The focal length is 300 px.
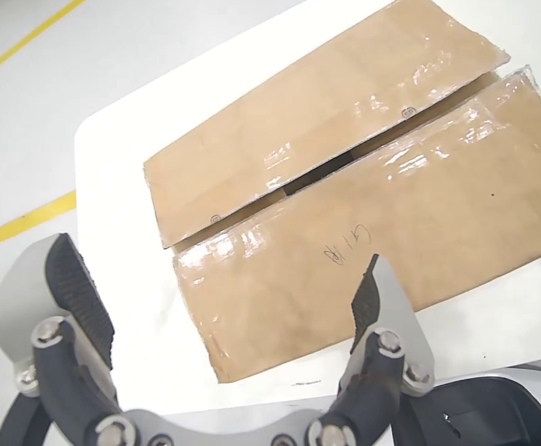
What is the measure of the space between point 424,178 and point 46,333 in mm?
243

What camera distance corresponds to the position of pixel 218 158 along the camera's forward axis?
272 mm

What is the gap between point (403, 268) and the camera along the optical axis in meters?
0.220

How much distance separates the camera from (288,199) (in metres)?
0.255

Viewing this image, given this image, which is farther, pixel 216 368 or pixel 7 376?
pixel 7 376

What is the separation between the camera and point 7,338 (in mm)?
73

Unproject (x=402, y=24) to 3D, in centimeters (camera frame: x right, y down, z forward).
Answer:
(11.1, -16.7, 26.6)

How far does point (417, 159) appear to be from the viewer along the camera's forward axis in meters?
0.233

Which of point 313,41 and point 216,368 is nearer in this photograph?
point 216,368

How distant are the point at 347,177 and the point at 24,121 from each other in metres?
2.182

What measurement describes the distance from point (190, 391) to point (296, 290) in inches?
10.95

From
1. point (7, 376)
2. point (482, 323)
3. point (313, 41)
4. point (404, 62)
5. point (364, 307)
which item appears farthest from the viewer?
point (7, 376)

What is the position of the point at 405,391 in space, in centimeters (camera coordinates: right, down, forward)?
(3.8, 4.8, 8.4)

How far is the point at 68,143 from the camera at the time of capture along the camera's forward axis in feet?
4.821

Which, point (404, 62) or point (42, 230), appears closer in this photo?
point (404, 62)

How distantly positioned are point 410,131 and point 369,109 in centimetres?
3.6

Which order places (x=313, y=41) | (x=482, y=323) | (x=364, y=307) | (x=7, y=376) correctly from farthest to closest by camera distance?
(x=7, y=376) → (x=313, y=41) → (x=482, y=323) → (x=364, y=307)

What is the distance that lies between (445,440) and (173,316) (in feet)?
1.360

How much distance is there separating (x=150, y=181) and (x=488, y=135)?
0.284 metres

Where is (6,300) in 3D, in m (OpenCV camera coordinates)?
(-0.080, 0.023, 0.075)

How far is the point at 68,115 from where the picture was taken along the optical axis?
1.523 metres

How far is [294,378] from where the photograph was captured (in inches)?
14.52

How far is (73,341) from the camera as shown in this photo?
0.237 feet
